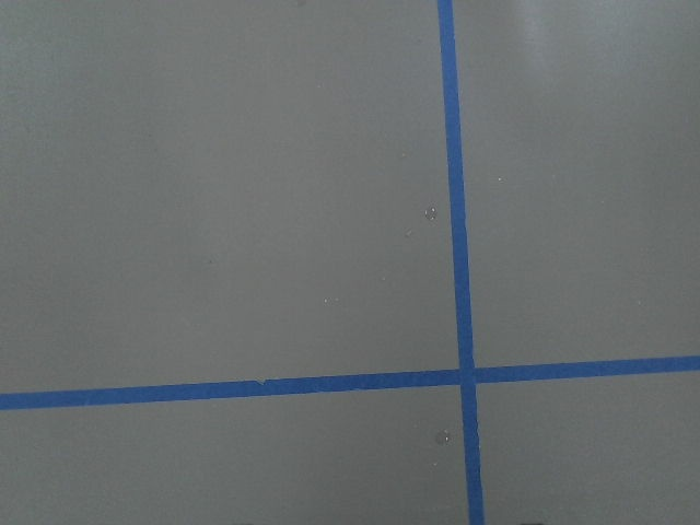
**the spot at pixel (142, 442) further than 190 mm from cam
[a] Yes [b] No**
a

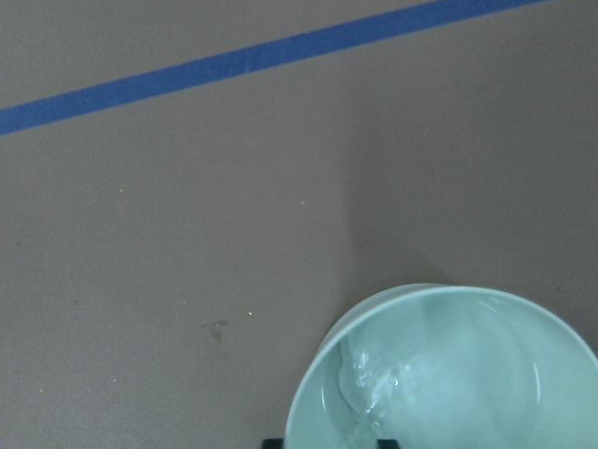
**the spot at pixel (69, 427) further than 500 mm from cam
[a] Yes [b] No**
b

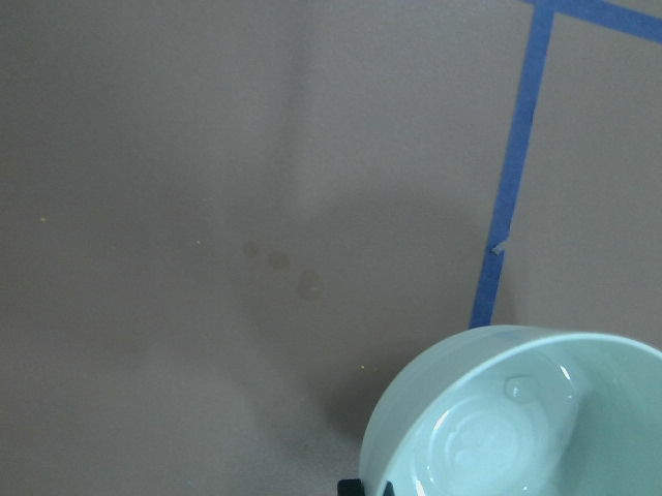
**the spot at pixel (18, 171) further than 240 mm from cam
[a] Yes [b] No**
b

